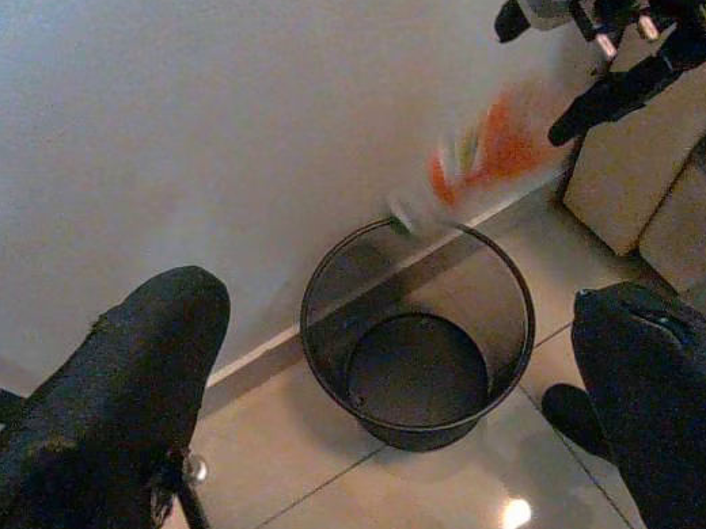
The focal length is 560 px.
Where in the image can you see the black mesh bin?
(416, 357)

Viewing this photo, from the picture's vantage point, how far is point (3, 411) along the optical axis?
48.3cm

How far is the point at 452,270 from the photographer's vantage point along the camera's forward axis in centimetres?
81.6

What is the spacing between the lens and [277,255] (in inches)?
25.36

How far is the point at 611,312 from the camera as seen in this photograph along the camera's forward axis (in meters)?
0.09

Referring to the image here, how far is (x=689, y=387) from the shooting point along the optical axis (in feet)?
0.23

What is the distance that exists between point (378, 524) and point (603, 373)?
0.76m

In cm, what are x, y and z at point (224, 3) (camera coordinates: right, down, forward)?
(-8.9, -18.1, 37.9)

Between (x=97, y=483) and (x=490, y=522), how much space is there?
0.80m

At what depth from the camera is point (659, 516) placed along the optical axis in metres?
0.08

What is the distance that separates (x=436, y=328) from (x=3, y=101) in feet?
2.13

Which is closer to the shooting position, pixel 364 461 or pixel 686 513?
pixel 686 513

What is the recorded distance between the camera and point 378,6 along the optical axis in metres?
0.45

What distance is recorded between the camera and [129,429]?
6.6 centimetres

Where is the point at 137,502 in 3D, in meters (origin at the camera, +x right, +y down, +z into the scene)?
(-0.027, 0.030, 0.070)

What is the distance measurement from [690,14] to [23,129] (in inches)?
15.34

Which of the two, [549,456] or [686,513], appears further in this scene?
[549,456]
